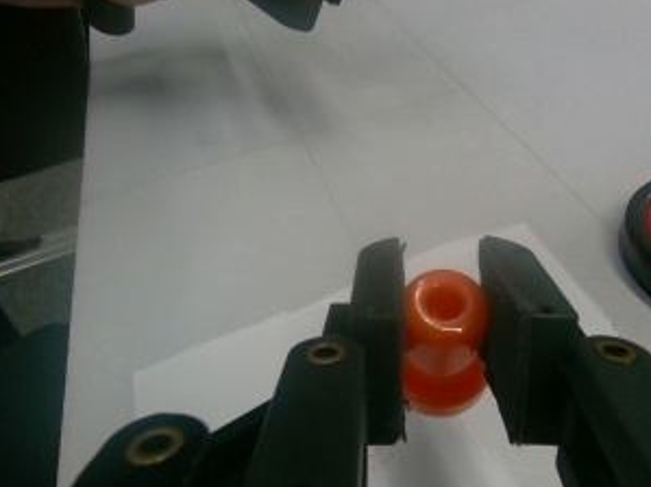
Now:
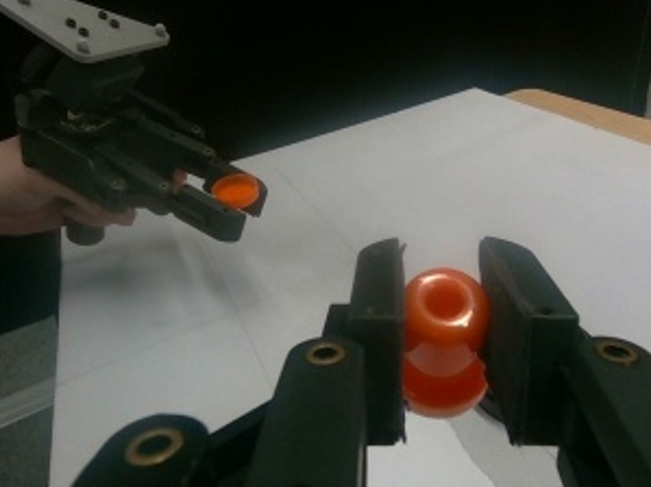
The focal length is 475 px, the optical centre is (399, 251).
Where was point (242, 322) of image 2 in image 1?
[309, 151]
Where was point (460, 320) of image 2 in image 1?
moved
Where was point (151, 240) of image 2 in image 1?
[194, 47]
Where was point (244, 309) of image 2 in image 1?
[312, 135]
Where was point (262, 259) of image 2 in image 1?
[333, 78]
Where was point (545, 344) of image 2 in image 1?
on the gripper
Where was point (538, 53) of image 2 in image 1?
out of view
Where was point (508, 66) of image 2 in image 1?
out of view
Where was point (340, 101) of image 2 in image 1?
out of view
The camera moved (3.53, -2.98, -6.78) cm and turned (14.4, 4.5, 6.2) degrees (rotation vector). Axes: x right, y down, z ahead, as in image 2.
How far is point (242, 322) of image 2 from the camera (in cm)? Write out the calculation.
Same point in image 1: (309, 151)
Lens distortion: small
With the camera's turn undone = (309, 151) rotated by (-14.4, -4.5, -6.2) degrees = (268, 283)
Disparity in y = 283 - 322 = -39 px
Pixels from centre = 283 - 251 = 32 px
Depth = (focal length × move down - pixels from centre × move ahead) / disparity = (475 × (-2.98) - 32 × (-6.78)) / (-39) = (-1415.5 - (-216.96)) / (-39) = -1198.54 / (-39) = 30.7 cm
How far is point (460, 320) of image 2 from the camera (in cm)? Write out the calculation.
Same point in image 1: it moved, so can't triangulate
Estimated depth ≈ 8.2 cm
